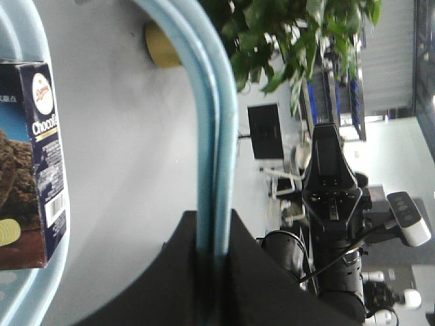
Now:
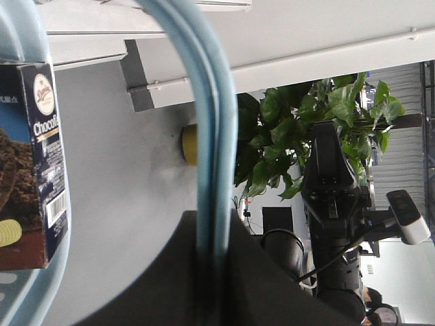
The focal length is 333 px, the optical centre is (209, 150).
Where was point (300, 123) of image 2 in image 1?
[279, 1]
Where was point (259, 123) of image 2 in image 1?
[231, 4]
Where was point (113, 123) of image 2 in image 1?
[50, 23]
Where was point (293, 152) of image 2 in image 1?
[274, 39]
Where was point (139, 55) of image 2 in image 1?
out of view
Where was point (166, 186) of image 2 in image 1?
[135, 94]
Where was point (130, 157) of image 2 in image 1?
[81, 64]
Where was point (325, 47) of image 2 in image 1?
out of view
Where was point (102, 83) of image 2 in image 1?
out of view
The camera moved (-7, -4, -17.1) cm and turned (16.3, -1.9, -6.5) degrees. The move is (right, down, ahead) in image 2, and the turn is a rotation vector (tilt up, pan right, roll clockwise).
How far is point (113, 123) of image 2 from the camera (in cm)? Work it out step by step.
In image 1: (50, 23)
Lens distortion: small
Without the rotation = (50, 23) rotated by (-16.3, 1.9, 6.5) degrees = (83, 109)
Shift in x = 83 - 113 = -30 px
Pixels from centre = 83 - 209 = -126 px
Depth = (focal length * move right - pixels from centre * move ahead) / shift = (333 * (-7) - (-126) * (-17.1)) / (-30) = (-2331 - 2154.6) / (-30) = -4485.6 / (-30) = 149.5 cm
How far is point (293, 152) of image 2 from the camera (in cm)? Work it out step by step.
In image 1: (274, 39)
Lens distortion: small
Without the rotation = (274, 39) rotated by (-16.3, 1.9, 6.5) degrees = (289, 145)
Shift in y = 145 - 152 = -7 px, too small to triangulate
Depth by eye ≈ 180.6 cm
